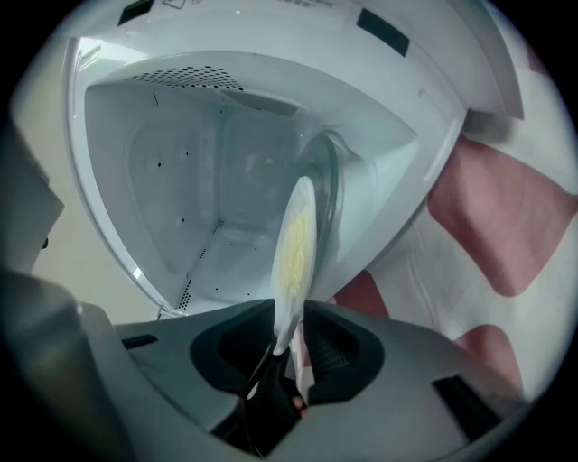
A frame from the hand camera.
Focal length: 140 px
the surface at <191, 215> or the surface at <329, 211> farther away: The surface at <191, 215>.
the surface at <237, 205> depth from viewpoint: 32.0 cm.
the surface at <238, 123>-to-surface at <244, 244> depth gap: 13.2 cm.
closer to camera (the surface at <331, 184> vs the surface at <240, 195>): The surface at <331, 184>.
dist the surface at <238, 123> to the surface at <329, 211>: 24.5 cm.
